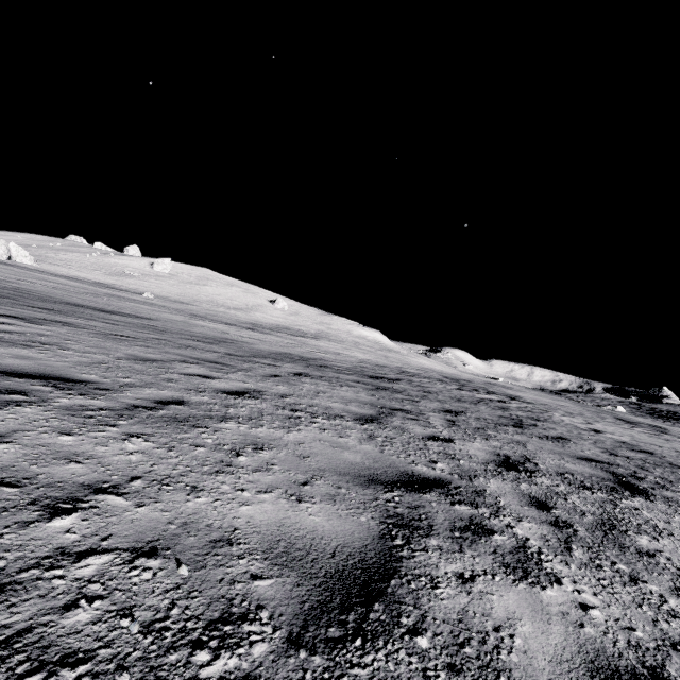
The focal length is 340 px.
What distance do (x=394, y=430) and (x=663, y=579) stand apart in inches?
125

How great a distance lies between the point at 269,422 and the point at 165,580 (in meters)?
2.68

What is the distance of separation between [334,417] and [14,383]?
3692 millimetres

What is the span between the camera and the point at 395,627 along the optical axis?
145 centimetres

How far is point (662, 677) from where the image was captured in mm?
1529

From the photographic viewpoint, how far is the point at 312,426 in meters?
4.37

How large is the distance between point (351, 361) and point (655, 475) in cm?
1583

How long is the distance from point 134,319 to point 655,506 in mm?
16623

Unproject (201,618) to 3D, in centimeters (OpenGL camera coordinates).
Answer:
(-52, -104, -127)

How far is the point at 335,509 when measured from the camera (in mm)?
2346

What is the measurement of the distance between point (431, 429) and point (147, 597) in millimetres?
5331

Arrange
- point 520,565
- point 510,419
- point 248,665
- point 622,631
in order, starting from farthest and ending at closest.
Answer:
point 510,419
point 520,565
point 622,631
point 248,665

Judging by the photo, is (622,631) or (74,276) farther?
(74,276)

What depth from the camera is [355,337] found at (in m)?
71.0

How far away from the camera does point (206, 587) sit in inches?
55.8

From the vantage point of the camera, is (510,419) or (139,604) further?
(510,419)

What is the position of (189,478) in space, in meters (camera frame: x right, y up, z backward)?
(-1.00, -0.93, -2.27)

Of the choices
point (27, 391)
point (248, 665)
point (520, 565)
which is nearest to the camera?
point (248, 665)

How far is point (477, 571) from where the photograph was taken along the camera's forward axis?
2016 mm

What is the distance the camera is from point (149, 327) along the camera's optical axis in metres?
12.3

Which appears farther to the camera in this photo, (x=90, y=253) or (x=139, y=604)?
(x=90, y=253)

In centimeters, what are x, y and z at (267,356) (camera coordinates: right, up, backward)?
(-260, -59, -1216)

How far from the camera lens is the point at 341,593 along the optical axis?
61.8 inches
